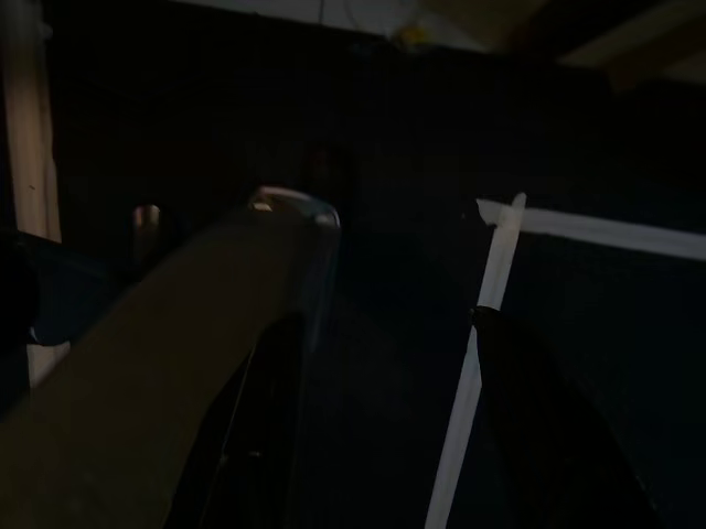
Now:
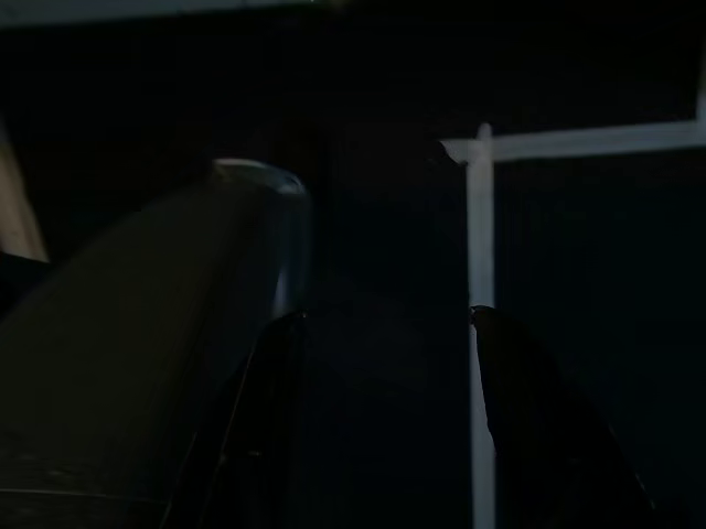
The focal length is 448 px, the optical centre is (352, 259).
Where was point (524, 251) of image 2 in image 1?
[528, 322]
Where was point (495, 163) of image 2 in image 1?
[521, 232]
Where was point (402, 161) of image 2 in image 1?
[434, 209]
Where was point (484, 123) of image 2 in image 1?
[521, 194]
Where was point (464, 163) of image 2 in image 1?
[493, 226]
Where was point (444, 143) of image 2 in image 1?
[479, 203]
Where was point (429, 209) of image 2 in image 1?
[448, 261]
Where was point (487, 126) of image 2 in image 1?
[523, 196]
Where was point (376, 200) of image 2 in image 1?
[400, 240]
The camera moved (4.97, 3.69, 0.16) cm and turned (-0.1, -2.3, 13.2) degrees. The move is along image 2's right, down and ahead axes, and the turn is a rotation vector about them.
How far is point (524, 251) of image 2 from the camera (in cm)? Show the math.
In image 1: (528, 322)
Lens distortion: small
Corrected for the turn = (528, 322) rotated by (0.1, 2.3, -13.2) degrees = (559, 278)
Parallax in x = 559 - 524 = 35 px
Pixels from centre = 559 - 352 = 207 px
Depth = (focal length * move right - pixels from centre * move ahead) / parallax = (448 * 4.97 - 207 * 0.16) / 35 = (2226.56 - 33.12) / 35 = 2193.44 / 35 = 62.7 cm
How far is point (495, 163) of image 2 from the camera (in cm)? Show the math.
In image 1: (521, 232)
Lens distortion: small
Corrected for the turn = (521, 232) rotated by (0.1, 2.3, -13.2) degrees = (531, 190)
Parallax in x = 531 - 495 = 36 px
Pixels from centre = 531 - 352 = 179 px
Depth = (focal length * move right - pixels from centre * move ahead) / parallax = (448 * 4.97 - 179 * 0.16) / 36 = (2226.56 - 28.64) / 36 = 2197.92 / 36 = 61.1 cm
